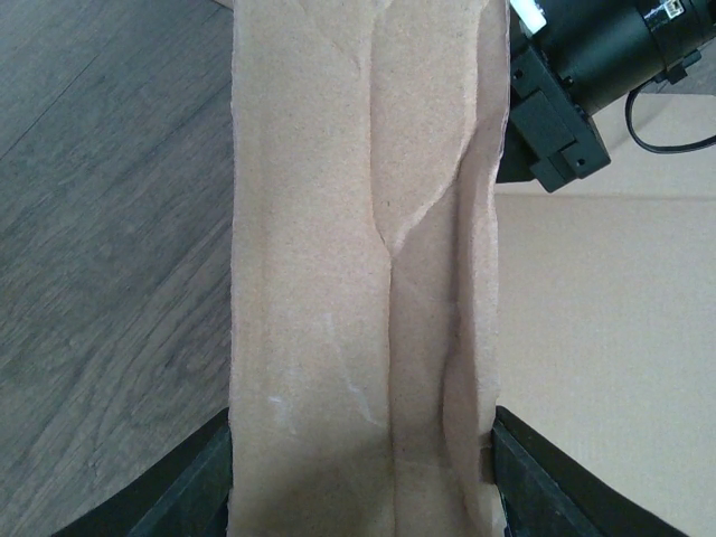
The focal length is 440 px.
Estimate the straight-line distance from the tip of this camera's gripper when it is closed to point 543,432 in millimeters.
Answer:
180

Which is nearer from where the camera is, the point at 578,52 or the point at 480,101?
the point at 480,101

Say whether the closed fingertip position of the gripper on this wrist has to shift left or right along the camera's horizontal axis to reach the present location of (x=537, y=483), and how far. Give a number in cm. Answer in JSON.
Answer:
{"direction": "right", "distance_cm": 2.7}

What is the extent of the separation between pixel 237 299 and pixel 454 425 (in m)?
0.048

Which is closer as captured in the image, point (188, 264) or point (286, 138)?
point (286, 138)

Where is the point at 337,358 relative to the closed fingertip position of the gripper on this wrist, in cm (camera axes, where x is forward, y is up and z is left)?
(-1.0, 1.8, 0.6)

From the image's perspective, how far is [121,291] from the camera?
26.7cm

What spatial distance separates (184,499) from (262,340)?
2.8cm

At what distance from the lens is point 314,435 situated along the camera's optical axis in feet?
0.275

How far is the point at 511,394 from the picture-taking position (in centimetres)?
24.2

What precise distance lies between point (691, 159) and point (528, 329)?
0.468 feet

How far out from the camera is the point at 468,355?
8.2 centimetres

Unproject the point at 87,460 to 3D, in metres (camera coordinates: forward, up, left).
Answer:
(0.255, -0.111, 0.162)

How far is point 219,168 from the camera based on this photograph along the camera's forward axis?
0.274m

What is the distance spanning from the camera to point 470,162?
0.085m

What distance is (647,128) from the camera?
257 mm

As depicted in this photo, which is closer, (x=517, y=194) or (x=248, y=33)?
(x=248, y=33)

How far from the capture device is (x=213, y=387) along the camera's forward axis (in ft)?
0.845

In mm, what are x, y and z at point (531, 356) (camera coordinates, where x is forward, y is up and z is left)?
(243, -47, -94)

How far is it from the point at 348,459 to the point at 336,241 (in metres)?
0.043

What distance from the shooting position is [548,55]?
0.570ft

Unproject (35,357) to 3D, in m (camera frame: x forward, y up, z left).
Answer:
(0.264, -0.052, 0.199)

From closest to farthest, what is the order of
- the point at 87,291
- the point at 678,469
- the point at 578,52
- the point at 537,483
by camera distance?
1. the point at 537,483
2. the point at 578,52
3. the point at 678,469
4. the point at 87,291

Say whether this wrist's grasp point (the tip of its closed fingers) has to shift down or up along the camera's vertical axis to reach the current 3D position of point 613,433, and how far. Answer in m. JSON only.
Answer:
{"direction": "down", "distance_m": 0.052}

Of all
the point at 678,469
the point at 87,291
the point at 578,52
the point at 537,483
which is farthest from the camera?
the point at 87,291

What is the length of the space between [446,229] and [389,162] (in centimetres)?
1.8

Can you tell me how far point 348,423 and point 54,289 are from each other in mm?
264
